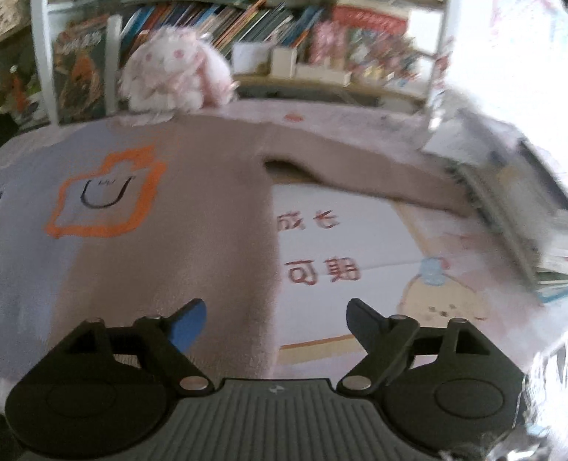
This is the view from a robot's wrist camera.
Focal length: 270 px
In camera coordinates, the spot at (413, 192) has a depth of 32.6 centimetres.
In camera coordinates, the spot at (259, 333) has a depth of 17.3 centimetres.
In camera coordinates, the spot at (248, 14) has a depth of 47.9 centimetres.
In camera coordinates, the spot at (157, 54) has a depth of 38.6 centimetres.
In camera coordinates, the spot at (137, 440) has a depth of 3.4 centimetres.
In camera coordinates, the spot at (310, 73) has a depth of 54.9 centimetres.
